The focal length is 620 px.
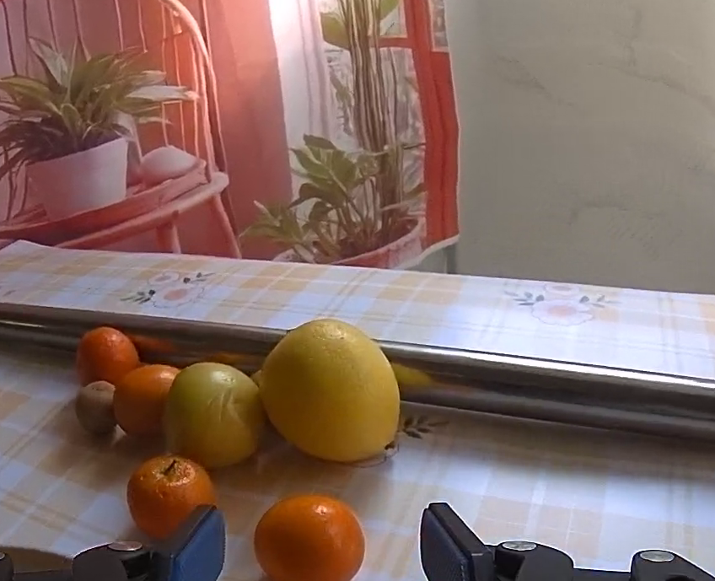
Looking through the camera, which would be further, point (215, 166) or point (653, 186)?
point (653, 186)

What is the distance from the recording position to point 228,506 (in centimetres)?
24.4

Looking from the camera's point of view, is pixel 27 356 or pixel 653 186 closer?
pixel 27 356

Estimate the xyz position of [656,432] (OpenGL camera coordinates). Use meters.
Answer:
(0.129, -0.057, -0.245)

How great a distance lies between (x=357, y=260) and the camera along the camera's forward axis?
43.09 inches

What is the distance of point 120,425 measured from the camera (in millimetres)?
281

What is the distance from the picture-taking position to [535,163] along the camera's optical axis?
1266 mm

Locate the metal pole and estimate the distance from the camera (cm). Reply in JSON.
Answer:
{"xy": [604, 383], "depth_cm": 25.1}

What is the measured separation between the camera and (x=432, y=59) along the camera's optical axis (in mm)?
1088

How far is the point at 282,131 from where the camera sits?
3.095 feet

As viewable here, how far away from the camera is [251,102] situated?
0.90m

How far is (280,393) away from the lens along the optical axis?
24.9 cm

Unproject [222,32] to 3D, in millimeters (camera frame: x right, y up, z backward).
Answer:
(-184, 370, -829)

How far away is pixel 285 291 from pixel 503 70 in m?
0.97

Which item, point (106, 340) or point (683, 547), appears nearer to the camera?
point (683, 547)

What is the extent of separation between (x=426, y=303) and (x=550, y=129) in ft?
3.18

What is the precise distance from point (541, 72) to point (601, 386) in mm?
1090

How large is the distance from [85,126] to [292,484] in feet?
2.15
